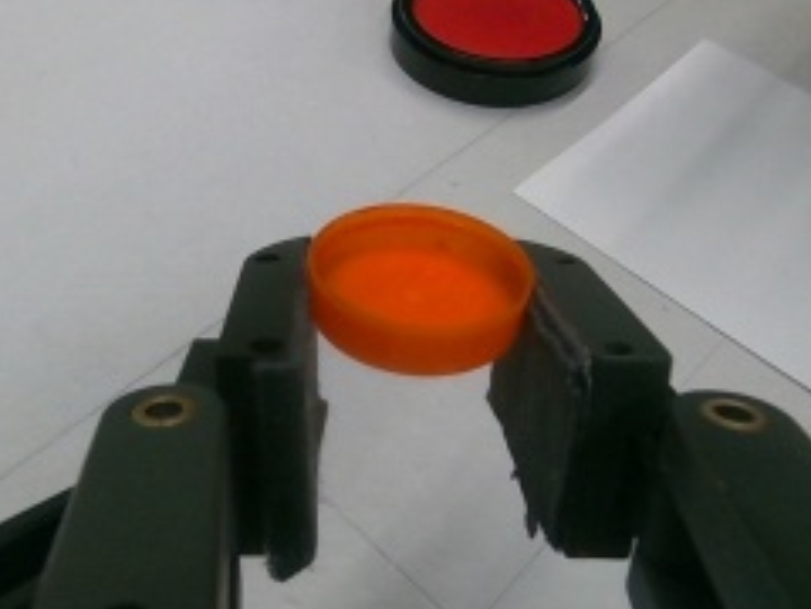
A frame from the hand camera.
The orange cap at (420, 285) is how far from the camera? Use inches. 4.2
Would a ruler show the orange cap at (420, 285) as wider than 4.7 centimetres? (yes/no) no
